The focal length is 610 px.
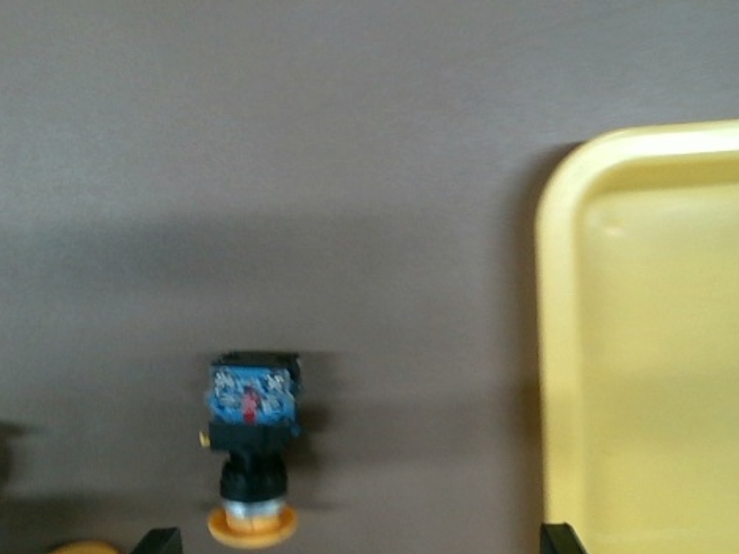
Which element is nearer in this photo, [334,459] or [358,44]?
[358,44]

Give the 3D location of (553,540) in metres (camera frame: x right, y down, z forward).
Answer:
(0.041, 0.060, 0.131)

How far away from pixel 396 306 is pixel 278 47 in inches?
4.72

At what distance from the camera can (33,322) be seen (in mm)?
283

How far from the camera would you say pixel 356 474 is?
0.281 metres

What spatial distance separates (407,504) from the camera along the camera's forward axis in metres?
0.281

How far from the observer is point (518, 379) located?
270 mm

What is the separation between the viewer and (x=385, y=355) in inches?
10.76

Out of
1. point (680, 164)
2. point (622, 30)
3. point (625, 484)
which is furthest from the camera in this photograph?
point (625, 484)

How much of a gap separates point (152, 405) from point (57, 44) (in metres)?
0.161

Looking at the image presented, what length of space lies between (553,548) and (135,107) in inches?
9.36

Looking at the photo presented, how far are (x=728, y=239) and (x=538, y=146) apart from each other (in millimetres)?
93

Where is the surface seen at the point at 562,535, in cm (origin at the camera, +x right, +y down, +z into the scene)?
(4.4, 5.9, 13.3)

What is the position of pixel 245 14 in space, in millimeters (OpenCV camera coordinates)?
(-51, -108, 261)

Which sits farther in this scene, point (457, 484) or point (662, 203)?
point (457, 484)

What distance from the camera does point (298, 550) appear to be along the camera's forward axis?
0.944 ft

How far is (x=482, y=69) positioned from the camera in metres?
0.257

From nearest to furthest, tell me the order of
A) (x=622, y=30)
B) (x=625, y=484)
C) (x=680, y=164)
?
(x=680, y=164) < (x=622, y=30) < (x=625, y=484)

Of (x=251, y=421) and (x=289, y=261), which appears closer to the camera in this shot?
(x=251, y=421)

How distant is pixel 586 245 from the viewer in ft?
0.853

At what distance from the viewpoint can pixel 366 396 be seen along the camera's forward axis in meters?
0.276

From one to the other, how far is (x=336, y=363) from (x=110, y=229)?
11.6 centimetres

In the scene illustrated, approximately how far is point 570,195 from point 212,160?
0.150 meters
